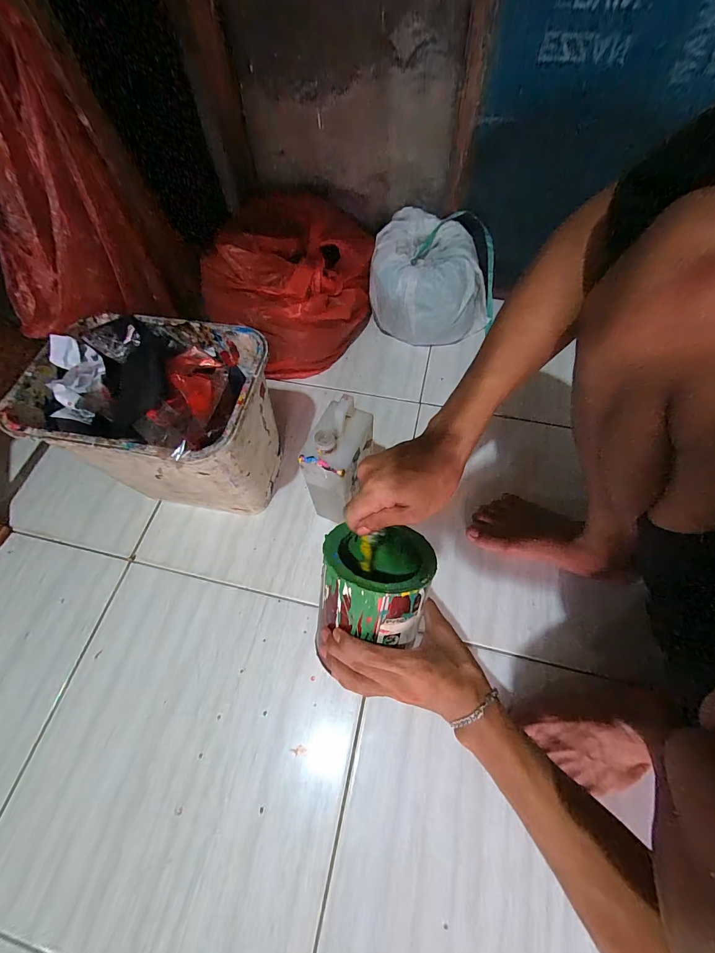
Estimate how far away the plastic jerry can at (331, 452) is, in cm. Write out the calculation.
Edges: (353, 400), (314, 508)
Real size ~ 16.1 cm
Apparent size = sqrt((353 - 314)**2 + (508 - 400)**2) = 115 px
Focal length ~ 360 px
Depth = focal length * real size / apparent size = 360 * 16.1 / 115 = 50.4 cm
